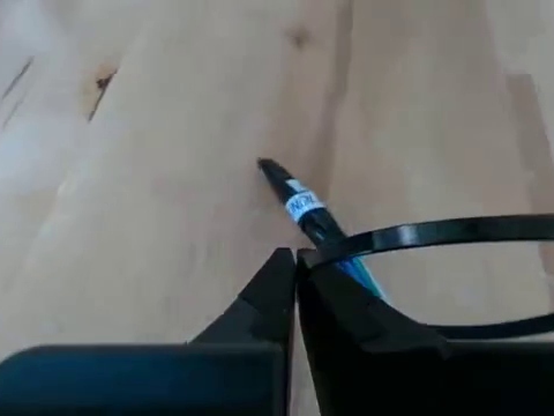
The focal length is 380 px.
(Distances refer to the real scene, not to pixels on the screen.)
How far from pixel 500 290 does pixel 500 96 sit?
111mm

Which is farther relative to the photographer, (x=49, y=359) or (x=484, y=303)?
(x=484, y=303)

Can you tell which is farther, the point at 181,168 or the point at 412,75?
the point at 412,75

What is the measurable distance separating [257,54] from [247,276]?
133 millimetres

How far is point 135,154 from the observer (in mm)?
181

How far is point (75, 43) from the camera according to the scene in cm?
21.8

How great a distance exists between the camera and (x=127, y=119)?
0.19 m

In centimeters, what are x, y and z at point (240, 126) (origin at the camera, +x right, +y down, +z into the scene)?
(-1.9, -4.2, 19.2)

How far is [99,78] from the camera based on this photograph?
20.5 cm

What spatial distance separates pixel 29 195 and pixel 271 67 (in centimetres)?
14.1

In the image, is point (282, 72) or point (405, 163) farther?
point (282, 72)

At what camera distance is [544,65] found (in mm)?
221

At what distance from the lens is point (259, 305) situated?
0.07 meters

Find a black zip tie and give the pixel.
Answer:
[469,232]

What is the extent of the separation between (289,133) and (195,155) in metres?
0.05

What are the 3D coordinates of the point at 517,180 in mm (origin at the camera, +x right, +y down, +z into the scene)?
(113, -13, 182)

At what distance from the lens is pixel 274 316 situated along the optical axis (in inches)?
2.63

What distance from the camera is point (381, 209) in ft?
0.56
